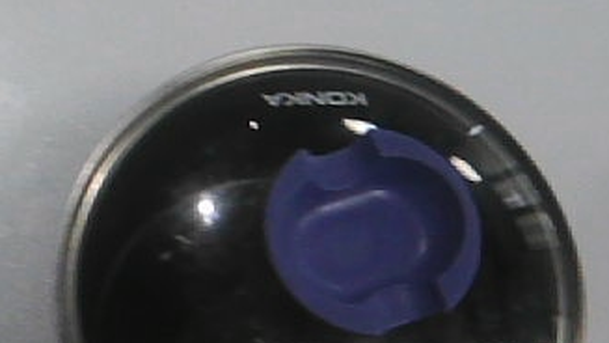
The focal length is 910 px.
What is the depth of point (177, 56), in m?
0.414
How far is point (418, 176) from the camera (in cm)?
26.1
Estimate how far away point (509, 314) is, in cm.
29.9
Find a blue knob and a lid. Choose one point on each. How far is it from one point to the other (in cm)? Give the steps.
Blue knob: at (373, 222), depth ≈ 25.8 cm
Lid: at (323, 288), depth ≈ 24.7 cm
Difference in the image plane ≈ 2.3 cm
Depth difference = 25.8 - 24.7 = 1.1 cm
Straight-line distance = √(difference in the image plane² + depth difference²) = √(2.3² + 1.1²) = 2.5 cm
